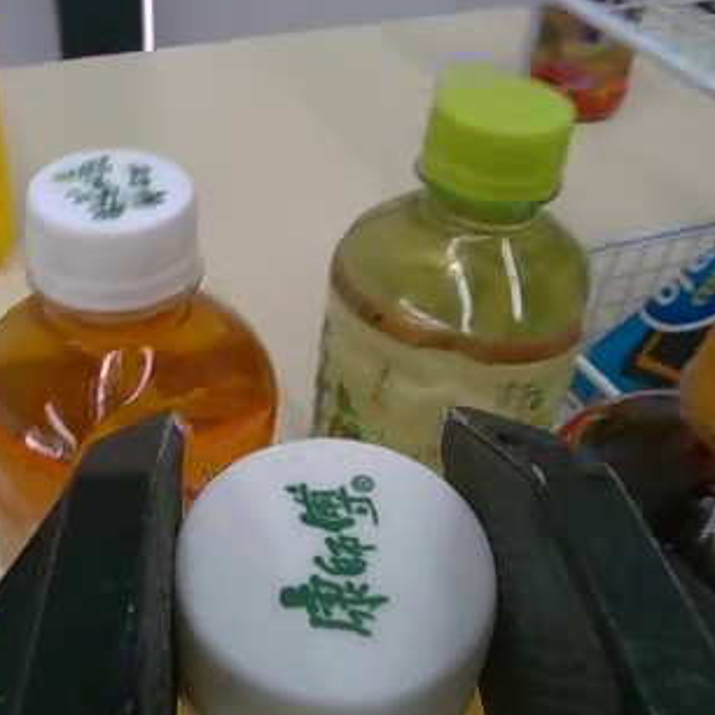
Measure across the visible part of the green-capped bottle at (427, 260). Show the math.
Physical span ≈ 5.7 cm
Edges: (337, 246), (588, 287)
Apparent span = √((588 - 337)² + (287 - 246)²) = 254 px
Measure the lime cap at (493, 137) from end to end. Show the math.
Physical span ≈ 2.8 cm
Edges: (427, 122), (564, 153)
Apparent span = √((564 - 427)² + (153 - 122)²) = 140 px
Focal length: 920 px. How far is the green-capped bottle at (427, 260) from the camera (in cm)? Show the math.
Distance from the camera = focal length × physical span / apparent span = 920 × 5.7 / 254 = 20.6 cm
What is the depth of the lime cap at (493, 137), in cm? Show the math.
Distance from the camera = focal length × physical span / apparent span = 920 × 2.8 / 140 = 18.4 cm
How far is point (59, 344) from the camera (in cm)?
17.1
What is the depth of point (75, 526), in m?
0.075
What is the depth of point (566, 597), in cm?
6.8
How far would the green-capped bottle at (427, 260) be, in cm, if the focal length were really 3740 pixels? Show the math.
Distance from the camera = focal length × physical span / apparent span = 3740 × 5.7 / 254 = 83.9 cm
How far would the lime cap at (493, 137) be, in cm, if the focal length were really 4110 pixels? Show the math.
Distance from the camera = focal length × physical span / apparent span = 4110 × 2.8 / 140 = 82.2 cm
